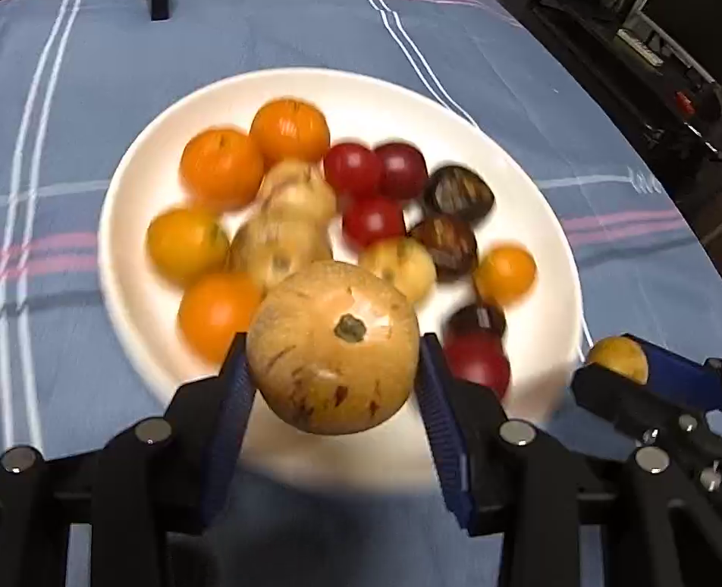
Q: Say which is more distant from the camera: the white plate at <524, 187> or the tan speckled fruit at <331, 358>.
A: It would be the white plate.
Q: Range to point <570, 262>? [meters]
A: Maybe 0.260 m.
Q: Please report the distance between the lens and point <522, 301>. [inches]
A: 10.4 in, roughly.
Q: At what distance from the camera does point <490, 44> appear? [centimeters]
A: Somewhere near 42.8 cm.
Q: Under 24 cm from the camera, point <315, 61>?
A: nope
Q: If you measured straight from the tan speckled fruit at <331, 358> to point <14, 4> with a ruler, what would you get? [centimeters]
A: 45.4 cm or so.
